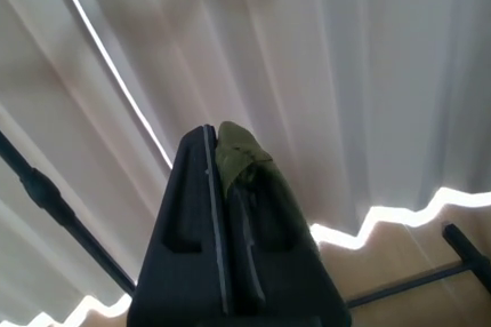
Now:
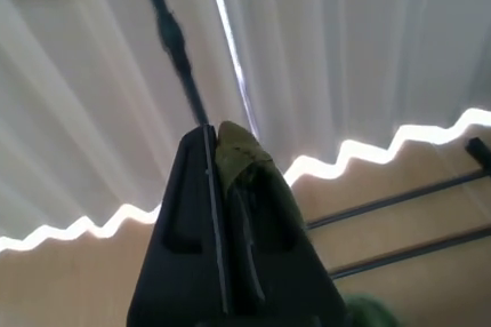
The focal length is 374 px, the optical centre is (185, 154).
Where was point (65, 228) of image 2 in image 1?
[26, 324]
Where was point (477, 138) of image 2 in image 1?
[452, 225]
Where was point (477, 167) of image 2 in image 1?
[457, 258]
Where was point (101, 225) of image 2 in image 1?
[61, 321]
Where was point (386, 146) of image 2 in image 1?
[354, 232]
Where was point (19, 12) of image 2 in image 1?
out of view
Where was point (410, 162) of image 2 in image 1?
[385, 249]
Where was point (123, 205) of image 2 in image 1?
[86, 297]
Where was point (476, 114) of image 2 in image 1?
[449, 194]
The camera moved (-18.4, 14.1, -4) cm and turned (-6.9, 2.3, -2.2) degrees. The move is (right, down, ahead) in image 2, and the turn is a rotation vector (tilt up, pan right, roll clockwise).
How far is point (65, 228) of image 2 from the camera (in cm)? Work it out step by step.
In image 1: (26, 324)
Lens distortion: small
Corrected for the turn = (26, 324) rotated by (6.9, -2.3, 2.2) degrees = (10, 269)
Parallax in x = 10 - 65 = -55 px
Pixels from centre = 10 - 185 = -175 px
Depth = (focal length * move right - pixels from centre * move ahead) / parallax = (374 * (-18.4) - (-175) * (-4)) / (-55) = (-6881.6 - 700) / (-55) = -7581.6 / (-55) = 137.8 cm
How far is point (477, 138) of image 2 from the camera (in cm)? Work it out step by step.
In image 1: (452, 225)
Lens distortion: too large to triangulate
Depth ~ 112.3 cm
